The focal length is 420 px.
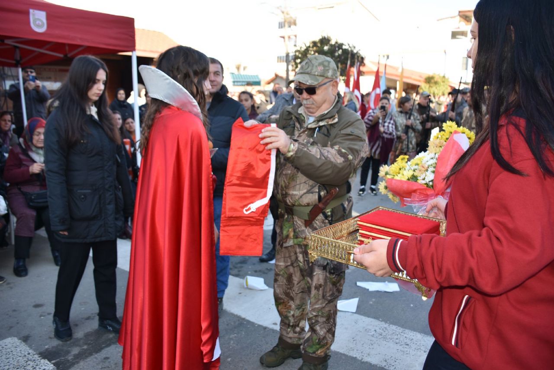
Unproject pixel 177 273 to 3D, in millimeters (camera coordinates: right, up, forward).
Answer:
(-527, -470, 2201)

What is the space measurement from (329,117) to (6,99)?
377 inches

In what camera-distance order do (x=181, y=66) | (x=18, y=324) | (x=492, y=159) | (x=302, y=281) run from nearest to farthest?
(x=492, y=159), (x=181, y=66), (x=302, y=281), (x=18, y=324)

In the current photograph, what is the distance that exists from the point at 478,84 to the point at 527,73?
18cm

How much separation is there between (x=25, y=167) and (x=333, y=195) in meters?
3.96

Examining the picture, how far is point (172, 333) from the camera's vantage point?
2.18 m

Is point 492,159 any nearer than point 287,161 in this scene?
Yes

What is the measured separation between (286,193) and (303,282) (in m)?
0.66

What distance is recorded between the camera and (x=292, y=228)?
9.32 ft

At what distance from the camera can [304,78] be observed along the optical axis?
2.70 metres

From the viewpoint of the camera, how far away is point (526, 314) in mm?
1214

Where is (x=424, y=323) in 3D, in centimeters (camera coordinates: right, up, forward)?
(133, -125, 374)

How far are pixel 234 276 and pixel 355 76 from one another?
9.36 m

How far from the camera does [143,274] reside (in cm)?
219

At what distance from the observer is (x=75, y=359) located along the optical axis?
10.3ft

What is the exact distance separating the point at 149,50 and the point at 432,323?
13896mm

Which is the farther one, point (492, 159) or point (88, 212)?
point (88, 212)

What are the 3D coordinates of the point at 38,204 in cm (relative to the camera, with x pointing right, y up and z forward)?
(-276, -22, 482)

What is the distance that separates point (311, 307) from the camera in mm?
2770

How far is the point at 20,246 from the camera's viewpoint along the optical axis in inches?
185

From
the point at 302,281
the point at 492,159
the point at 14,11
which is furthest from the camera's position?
the point at 14,11

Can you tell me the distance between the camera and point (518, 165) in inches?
43.8
